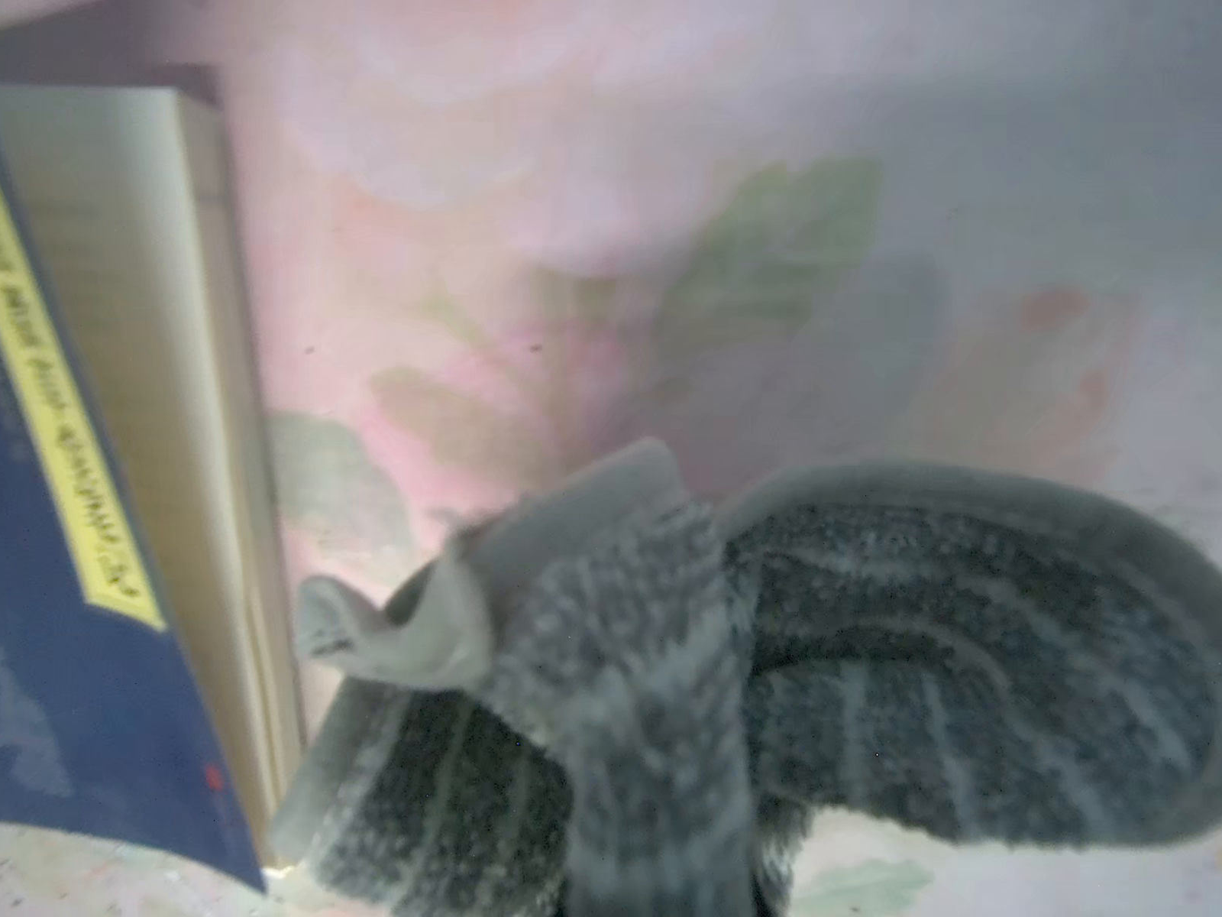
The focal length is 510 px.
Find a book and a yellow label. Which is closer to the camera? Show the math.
Book: pixel (102, 701), depth ≈ 13.1 cm
Yellow label: pixel (72, 460), depth ≈ 10.6 cm
Comparison: 10.6 < 13.1
Closer to the camera: yellow label
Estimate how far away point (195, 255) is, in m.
0.112
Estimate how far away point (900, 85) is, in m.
0.099
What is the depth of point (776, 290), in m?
0.110
